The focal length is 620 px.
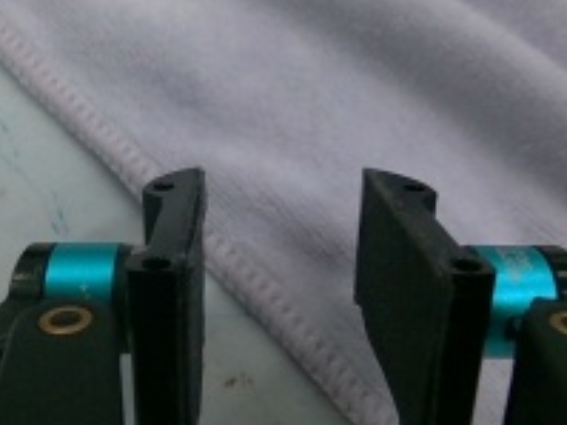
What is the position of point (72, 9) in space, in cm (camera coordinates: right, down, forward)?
(-4.7, -4.5, 13.2)

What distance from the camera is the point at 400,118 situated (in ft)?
0.444

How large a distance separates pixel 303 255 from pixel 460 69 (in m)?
0.056

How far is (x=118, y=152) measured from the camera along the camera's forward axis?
120 mm

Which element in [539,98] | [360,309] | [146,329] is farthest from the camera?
[539,98]

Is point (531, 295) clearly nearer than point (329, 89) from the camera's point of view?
Yes

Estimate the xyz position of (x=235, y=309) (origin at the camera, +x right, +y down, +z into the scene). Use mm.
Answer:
(-9, 17, 112)

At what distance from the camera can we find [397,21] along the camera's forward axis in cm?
14.2

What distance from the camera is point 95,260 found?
0.258ft

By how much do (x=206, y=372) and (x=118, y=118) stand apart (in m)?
0.054

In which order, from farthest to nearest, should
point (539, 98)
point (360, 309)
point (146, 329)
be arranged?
point (539, 98) → point (360, 309) → point (146, 329)

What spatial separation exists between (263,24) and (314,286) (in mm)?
62

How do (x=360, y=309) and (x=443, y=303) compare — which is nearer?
(x=443, y=303)

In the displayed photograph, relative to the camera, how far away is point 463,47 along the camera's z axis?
140 millimetres

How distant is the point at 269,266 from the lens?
0.382 feet

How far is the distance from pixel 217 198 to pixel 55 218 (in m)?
0.031

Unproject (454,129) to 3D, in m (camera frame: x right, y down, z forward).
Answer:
(0.036, -0.018, 0.137)

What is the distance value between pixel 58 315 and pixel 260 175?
6.2cm

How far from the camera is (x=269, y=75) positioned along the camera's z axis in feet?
0.439

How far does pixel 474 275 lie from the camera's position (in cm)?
7.2

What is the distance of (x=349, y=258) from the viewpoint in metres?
0.120

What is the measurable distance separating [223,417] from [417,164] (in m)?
0.059

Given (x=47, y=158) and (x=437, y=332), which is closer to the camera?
(x=437, y=332)
